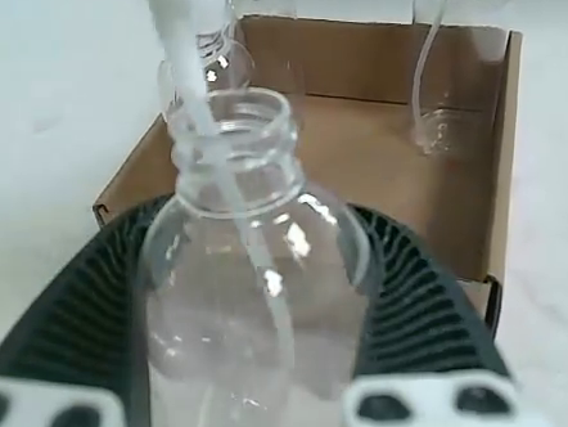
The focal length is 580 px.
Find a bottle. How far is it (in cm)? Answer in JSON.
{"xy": [215, 332], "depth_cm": 11.9}
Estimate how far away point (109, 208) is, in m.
0.254
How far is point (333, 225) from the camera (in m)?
0.119
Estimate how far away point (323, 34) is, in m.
0.354
